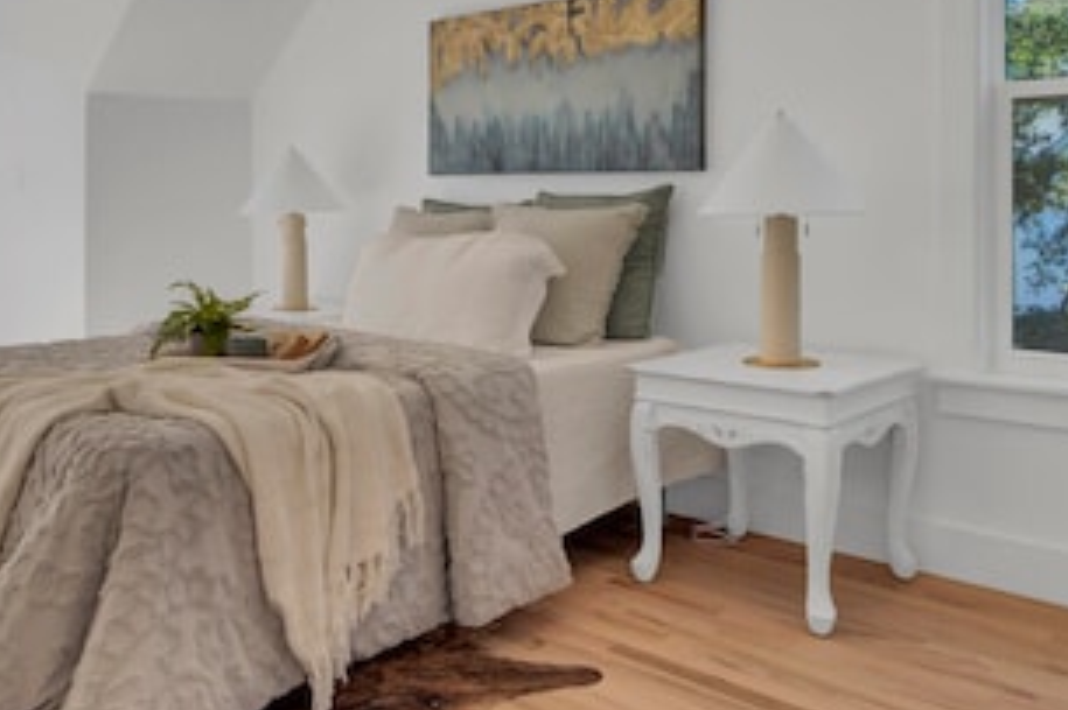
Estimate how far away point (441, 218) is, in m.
3.67
